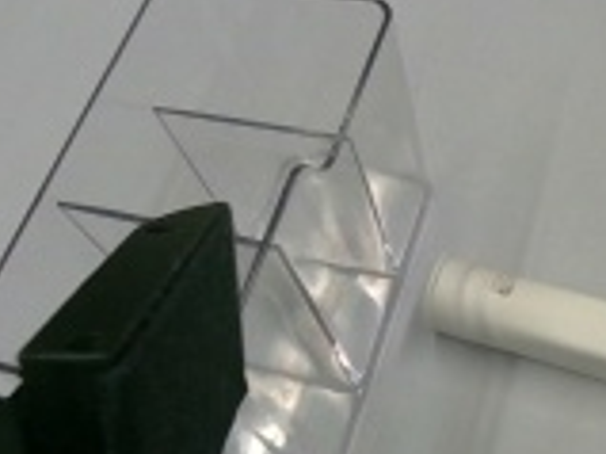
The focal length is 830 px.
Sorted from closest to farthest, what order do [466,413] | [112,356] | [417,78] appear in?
[112,356] < [466,413] < [417,78]

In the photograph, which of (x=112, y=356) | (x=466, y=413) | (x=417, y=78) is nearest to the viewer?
(x=112, y=356)

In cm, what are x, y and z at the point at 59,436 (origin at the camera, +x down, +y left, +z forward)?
(1.9, 2.1, 7.6)

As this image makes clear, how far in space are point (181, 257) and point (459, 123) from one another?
0.234 meters

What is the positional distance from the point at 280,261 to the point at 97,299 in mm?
108

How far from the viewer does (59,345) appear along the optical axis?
3.04 inches

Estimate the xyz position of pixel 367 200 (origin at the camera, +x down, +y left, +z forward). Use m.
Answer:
(-0.007, -0.019, 0.240)

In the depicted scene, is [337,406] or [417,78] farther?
[417,78]

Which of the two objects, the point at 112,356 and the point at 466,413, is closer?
the point at 112,356

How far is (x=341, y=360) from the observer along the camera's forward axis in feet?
0.843

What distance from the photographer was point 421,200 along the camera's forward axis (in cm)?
29.4

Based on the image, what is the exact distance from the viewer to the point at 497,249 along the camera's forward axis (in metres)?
0.280

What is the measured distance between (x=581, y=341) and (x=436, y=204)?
83 mm

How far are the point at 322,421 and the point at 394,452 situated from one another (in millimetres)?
26

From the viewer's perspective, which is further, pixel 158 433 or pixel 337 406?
pixel 337 406

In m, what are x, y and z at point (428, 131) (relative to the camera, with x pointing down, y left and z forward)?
(-0.036, -0.048, 0.314)

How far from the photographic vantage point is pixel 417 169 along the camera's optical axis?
0.934ft

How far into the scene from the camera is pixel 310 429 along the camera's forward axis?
265 millimetres

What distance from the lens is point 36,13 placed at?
16.09 inches

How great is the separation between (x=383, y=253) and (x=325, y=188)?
0.199 ft

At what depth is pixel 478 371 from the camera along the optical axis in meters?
0.260

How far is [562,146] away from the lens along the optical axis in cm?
29.4

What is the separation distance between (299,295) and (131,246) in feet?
0.366
